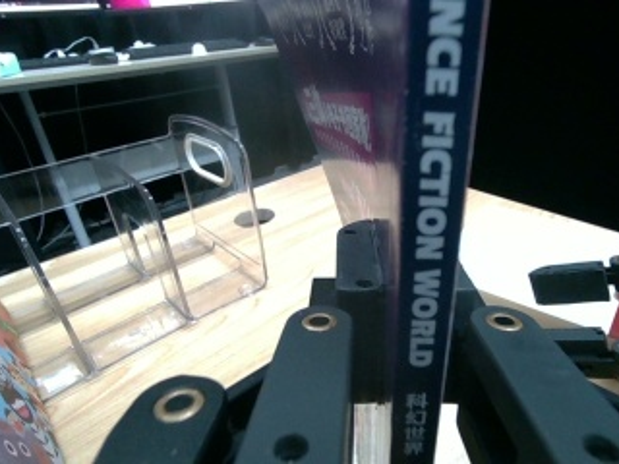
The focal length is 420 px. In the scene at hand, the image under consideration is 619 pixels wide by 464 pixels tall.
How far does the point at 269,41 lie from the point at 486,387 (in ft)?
5.755

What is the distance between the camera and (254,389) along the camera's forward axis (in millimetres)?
71

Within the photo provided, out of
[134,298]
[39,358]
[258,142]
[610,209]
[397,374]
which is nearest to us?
[397,374]

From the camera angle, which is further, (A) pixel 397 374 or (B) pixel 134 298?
(B) pixel 134 298

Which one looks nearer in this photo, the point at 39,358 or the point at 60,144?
the point at 39,358

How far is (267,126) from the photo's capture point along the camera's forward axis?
2.397m

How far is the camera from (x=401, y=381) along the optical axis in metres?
0.067

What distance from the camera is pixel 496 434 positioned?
0.218 feet

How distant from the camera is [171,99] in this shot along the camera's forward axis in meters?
1.902

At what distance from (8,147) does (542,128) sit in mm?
1850

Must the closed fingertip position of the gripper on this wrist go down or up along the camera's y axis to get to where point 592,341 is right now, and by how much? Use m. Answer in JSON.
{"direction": "down", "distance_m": 0.040}

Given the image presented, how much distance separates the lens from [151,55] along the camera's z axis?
4.891ft

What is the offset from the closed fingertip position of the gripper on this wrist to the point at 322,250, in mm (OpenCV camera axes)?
(-5, 12, 346)

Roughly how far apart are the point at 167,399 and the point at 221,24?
2.119m

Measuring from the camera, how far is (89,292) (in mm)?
425

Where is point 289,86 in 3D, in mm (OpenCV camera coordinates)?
(-108, -819, 2373)

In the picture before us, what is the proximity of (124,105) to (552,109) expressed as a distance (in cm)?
162.3

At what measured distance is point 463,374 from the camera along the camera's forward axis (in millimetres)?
76

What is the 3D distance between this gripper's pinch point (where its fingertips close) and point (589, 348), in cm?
13.1

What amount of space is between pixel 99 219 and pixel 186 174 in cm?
184.5

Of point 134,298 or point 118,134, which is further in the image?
point 118,134

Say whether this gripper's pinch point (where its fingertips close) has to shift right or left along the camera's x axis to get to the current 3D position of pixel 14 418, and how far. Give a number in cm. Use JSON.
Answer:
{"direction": "left", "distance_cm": 17.8}

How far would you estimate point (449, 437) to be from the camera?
9.80 inches

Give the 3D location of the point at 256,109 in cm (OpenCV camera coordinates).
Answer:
(-28.3, -66.8, 231.7)

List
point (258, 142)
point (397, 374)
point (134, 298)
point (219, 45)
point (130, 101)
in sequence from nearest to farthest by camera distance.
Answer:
point (397, 374) → point (134, 298) → point (219, 45) → point (130, 101) → point (258, 142)

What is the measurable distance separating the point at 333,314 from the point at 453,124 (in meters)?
0.041

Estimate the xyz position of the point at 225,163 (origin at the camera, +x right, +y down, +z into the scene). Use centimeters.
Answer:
(-7.3, -6.1, 37.8)
